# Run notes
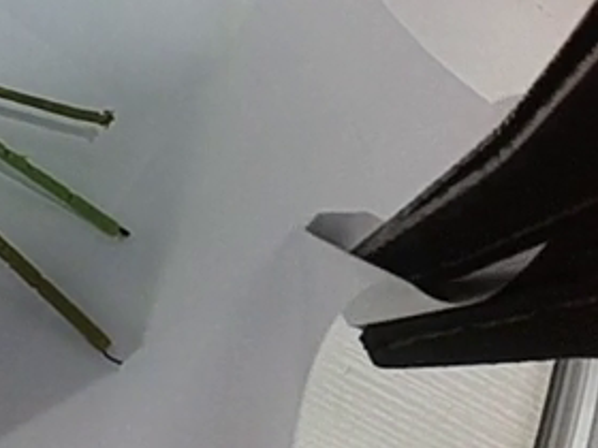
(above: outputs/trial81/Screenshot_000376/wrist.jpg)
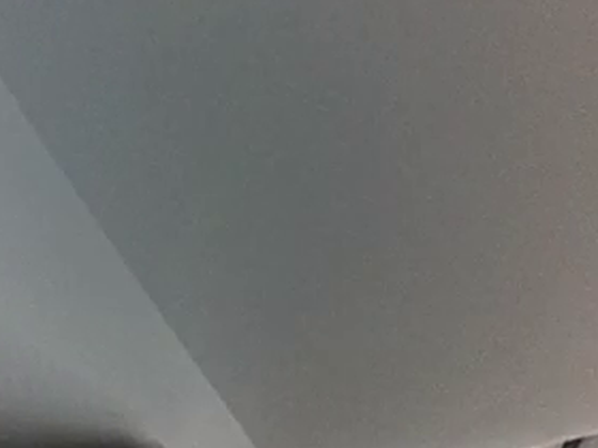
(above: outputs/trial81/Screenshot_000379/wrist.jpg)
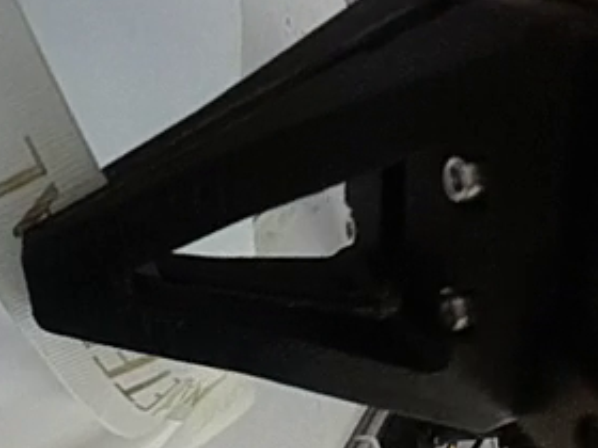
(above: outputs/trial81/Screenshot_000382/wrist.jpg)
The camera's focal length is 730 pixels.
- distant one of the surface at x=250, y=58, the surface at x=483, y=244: surface at x=250, y=58
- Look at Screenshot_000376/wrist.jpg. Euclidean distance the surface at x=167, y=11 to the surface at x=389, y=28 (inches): 4.6
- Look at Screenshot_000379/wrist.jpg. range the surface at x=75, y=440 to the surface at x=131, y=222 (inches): 1.3
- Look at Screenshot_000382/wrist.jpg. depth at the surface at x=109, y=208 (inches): 3.8
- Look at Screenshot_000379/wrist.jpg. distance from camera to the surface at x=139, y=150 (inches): 3.5
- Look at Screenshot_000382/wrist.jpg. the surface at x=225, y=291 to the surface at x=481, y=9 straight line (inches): 2.2
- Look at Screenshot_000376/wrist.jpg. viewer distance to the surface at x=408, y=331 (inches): 3.9
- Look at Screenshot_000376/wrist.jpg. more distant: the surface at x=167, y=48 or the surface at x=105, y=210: surface at x=167, y=48
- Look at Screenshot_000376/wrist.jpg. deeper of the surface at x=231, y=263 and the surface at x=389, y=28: surface at x=389, y=28
